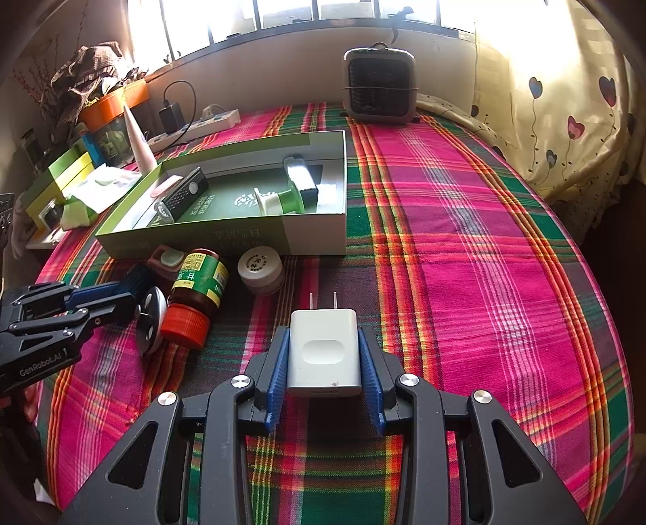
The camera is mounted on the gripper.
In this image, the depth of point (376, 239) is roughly 17.4cm.
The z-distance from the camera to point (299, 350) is 10.7cm.
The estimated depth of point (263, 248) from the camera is 15.4cm.
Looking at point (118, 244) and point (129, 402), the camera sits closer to point (129, 402).
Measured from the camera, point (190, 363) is 12.6cm away.
